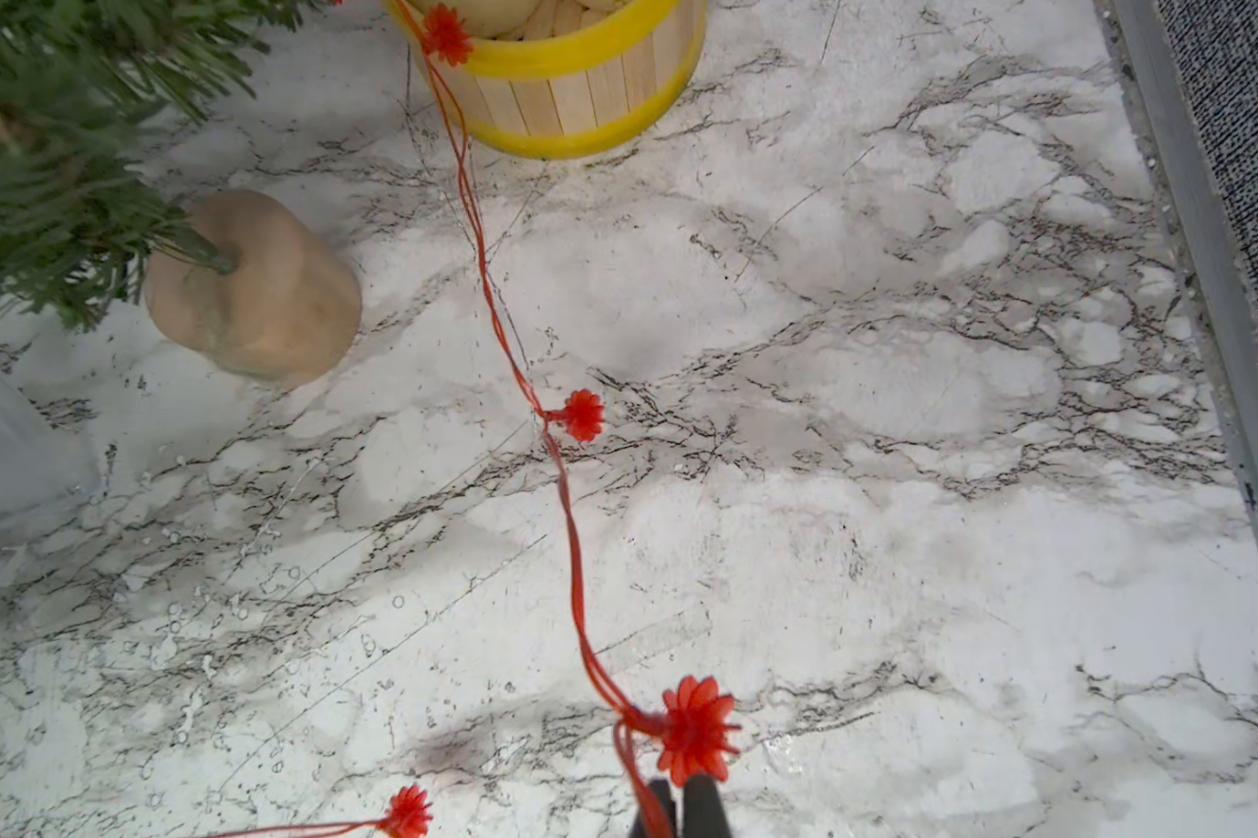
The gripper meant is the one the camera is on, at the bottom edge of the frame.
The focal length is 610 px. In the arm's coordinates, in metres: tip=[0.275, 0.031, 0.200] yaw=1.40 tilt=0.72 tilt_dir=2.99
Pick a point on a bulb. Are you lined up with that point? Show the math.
Bulb: pixel (699, 725)
Where the gripper would land if lowered vertically: (690, 703)
Offset right in the image ~ 0.002 m
Offset up in the image ~ 0.013 m (as if seen from straight overhead; perspective puts the point's pixel below the landing spot)
Image right, in the arm's axes = (cos(yaw), sin(yaw)) = (cos(1.40), sin(1.40)) = (0.170, 0.985)
Image up, in the arm's axes = (-sin(yaw), cos(yaw)) = (-0.985, 0.170)
Move = offset right * image right + offset up * image up = 0.002 * (0.170, 0.985) + 0.013 * (-0.985, 0.170) = (-0.012, 0.004) m
Target = tip + move = (0.275, 0.031) + (-0.012, 0.004) = (0.263, 0.035) m
Length of the move = sqrt((-0.012)**2 + 0.004**2) = 0.013 m
Lined up (within 0.02 m)? 0.013 < 0.02, so yes
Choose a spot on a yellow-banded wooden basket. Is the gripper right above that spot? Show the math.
Yellow-banded wooden basket: pixel (575, 81)
Where the gripper would land if lowered vertically: (690, 703)
Offset right in the image ~ -0.054 m
Offset up in the image ~ 0.261 m
Image right, in the arm's axes = (cos(yaw), sin(yaw)) = (cos(1.40), sin(1.40)) = (0.170, 0.985)
Image up, in the arm's axes = (-sin(yaw), cos(yaw)) = (-0.985, 0.170)
Move = offset right * image right + offset up * image up = -0.054 * (0.170, 0.985) + 0.261 * (-0.985, 0.170) = (-0.266, -0.009) m
Target = tip + move = (0.275, 0.031) + (-0.266, -0.009) = (0.009, 0.022) m
Length of the move = sqrt((-0.266)**2 + (-0.009)**2) = 0.266 m
Lined up (within 0.02 m)? 0.266 >= 0.02, so no
